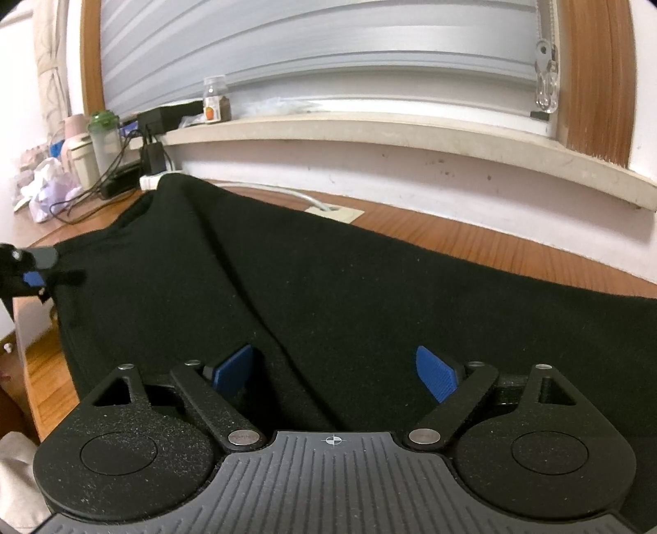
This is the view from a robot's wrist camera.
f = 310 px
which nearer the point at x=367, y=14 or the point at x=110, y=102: The point at x=367, y=14.
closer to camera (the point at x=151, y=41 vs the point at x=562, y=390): The point at x=562, y=390.
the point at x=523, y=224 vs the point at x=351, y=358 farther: The point at x=523, y=224.
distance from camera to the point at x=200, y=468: 0.04 meters.
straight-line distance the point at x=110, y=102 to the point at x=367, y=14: 1.03 meters.
